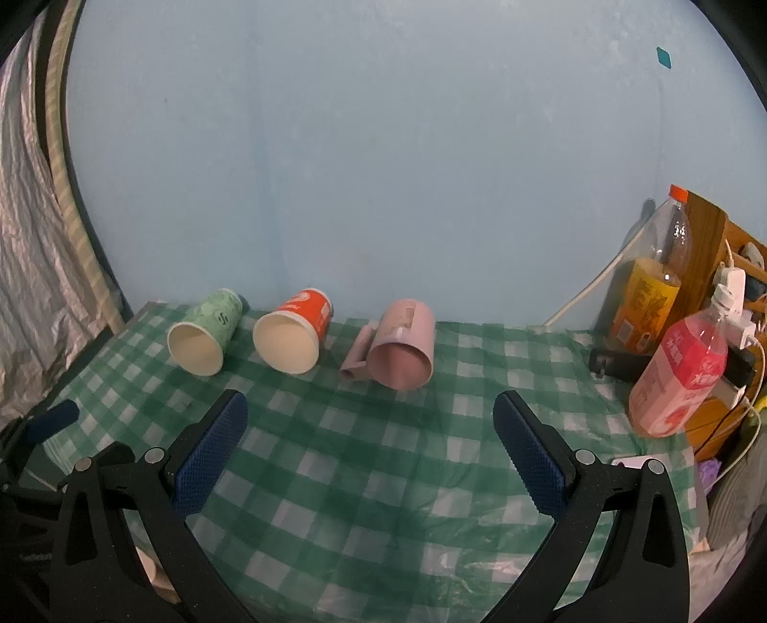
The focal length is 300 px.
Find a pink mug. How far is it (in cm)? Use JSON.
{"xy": [395, 355], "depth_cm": 35.0}
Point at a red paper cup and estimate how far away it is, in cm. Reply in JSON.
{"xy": [288, 336], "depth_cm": 38.8}
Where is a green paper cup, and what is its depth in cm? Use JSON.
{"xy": [198, 340], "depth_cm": 37.8}
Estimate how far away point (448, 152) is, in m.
0.304
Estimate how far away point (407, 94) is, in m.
0.270
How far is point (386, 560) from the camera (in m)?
0.180
